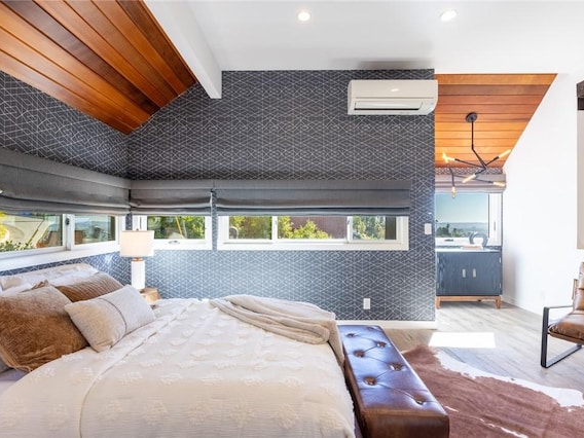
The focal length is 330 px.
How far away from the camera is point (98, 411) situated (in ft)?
4.48

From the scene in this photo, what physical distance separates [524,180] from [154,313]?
4762mm

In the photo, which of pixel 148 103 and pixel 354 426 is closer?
pixel 354 426

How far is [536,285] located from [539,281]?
0.26 feet

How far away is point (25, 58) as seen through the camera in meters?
2.24

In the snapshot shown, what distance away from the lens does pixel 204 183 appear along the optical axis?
3.62 meters

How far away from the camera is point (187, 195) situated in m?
3.67

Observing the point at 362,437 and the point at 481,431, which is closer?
the point at 362,437

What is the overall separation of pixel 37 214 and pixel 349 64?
3.19 metres

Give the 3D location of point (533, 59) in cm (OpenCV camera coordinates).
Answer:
(247, -164, 336)

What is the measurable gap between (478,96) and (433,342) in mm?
2878

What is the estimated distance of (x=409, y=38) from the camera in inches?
118

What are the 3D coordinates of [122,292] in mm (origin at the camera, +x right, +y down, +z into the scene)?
(-1101, 479, 2169)

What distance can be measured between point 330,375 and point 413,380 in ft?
1.63

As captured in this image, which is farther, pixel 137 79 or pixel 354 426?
pixel 137 79

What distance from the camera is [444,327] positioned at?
3.74m

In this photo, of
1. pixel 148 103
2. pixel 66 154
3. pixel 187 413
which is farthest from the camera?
pixel 148 103

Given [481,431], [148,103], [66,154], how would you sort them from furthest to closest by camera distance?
[148,103]
[66,154]
[481,431]

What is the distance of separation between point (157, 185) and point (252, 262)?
1.35 meters

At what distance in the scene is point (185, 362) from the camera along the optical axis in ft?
5.34

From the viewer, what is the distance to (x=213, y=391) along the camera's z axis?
1.42m

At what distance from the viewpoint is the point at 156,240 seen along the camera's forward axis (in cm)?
393

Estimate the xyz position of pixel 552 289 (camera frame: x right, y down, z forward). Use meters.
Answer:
(3.15, 0.85, 3.97)
